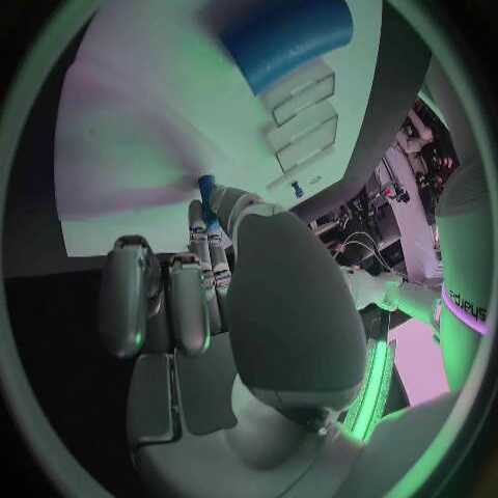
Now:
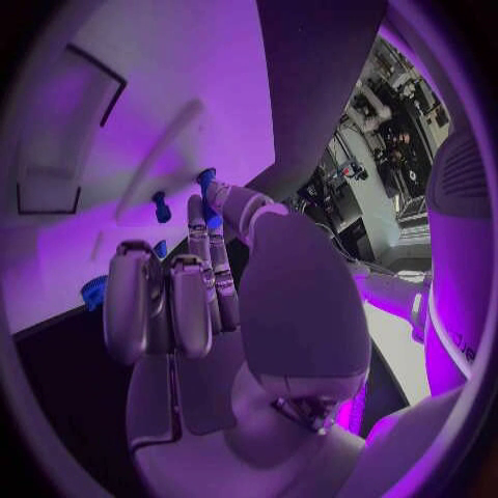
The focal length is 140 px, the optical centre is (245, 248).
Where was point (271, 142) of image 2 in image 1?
[345, 167]
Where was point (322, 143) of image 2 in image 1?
[371, 168]
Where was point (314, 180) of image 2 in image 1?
[360, 196]
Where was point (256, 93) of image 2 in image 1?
[349, 145]
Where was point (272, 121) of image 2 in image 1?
[350, 156]
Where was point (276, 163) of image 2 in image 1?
[342, 179]
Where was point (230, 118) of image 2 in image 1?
[336, 154]
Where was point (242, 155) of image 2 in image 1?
[331, 172]
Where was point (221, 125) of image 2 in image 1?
[332, 156]
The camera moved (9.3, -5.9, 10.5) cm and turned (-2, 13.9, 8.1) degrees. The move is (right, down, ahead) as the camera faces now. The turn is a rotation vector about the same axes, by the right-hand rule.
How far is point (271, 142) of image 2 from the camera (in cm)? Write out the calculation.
Same point in image 1: (345, 167)
Lens distortion: too large to triangulate
Depth ≈ 16.0 cm
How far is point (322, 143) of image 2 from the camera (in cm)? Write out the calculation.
Same point in image 1: (371, 168)
Lens distortion: too large to triangulate
Depth ≈ 26.0 cm
